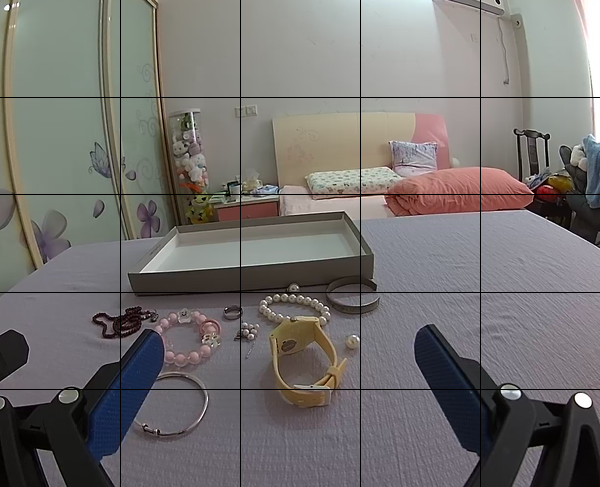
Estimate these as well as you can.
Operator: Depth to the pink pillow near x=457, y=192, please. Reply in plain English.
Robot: Depth: 123.3cm.
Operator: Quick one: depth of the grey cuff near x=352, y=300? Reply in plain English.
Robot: Approximately 33.7cm.
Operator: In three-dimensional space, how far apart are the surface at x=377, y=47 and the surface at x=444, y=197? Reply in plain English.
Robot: It's about 166.0cm.
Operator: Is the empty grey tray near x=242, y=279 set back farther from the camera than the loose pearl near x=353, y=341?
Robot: yep
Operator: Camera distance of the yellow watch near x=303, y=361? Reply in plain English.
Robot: 25.0cm from the camera.
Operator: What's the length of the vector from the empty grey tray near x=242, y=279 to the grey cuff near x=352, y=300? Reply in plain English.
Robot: Straight line: 13.5cm.
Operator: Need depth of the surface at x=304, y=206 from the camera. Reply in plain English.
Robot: It's about 184.5cm away.
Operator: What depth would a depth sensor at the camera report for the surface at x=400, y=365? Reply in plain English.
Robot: Roughly 23.2cm from the viewpoint.
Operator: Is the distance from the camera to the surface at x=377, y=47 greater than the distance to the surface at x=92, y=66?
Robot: yep
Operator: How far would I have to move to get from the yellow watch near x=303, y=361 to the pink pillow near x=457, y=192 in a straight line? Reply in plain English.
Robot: 126.1cm
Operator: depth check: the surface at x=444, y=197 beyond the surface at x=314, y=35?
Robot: nope
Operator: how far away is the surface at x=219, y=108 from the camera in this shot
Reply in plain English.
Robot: That's 217.2cm.
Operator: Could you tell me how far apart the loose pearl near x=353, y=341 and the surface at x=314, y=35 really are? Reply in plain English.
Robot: ~249.4cm
